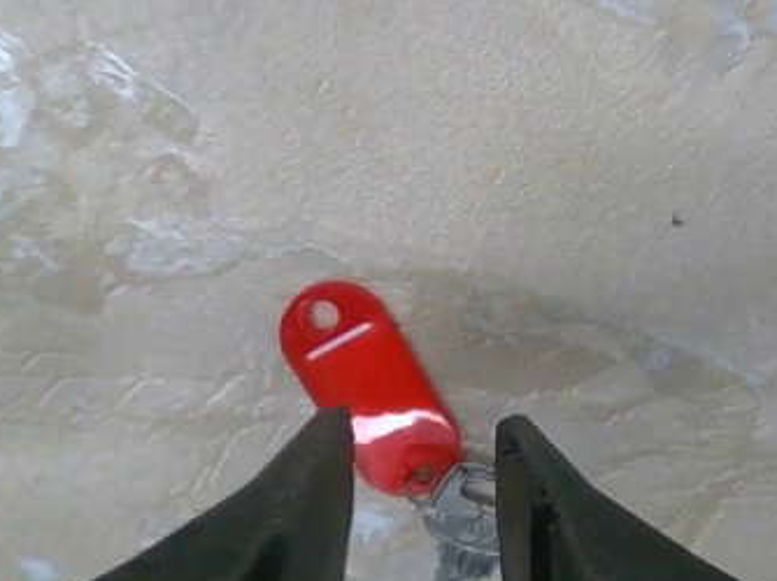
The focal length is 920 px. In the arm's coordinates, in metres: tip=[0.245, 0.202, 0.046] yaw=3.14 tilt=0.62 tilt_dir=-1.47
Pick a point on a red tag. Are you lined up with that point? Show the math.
Red tag: at (347, 349)
Going straight down, the gripper lands at: (432, 382)
Error right in the picture ≈ -0.017 m
Error up in the picture ≈ 0.007 m
Picture right, in the arm's axes = (cos(yaw), sin(yaw)) = (cos(3.14), sin(3.14)) = (-1.000, 0.002)
Picture up, in the arm's axes = (-sin(yaw), cos(yaw)) = (-0.002, -1.000)
Move = error right × picture right + error up × picture up = -0.017 × (-1.000, 0.002) + 0.007 × (-0.002, -1.000) = (0.017, -0.007) m
Target = tip + move = (0.245, 0.202) + (0.017, -0.007) = (0.262, 0.195) m
Length of the move = √(0.017² + (-0.007)²) = 0.018 m
Lined up (within 0.02 m)? 0.018 < 0.02, so yes
